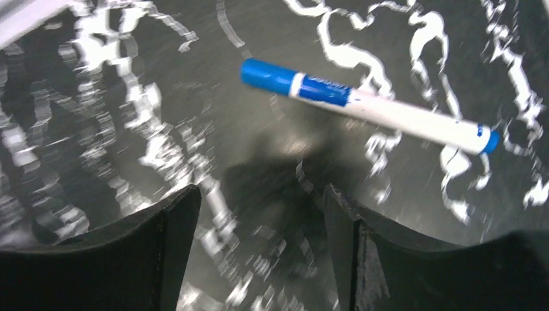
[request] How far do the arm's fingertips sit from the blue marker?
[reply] 78 mm
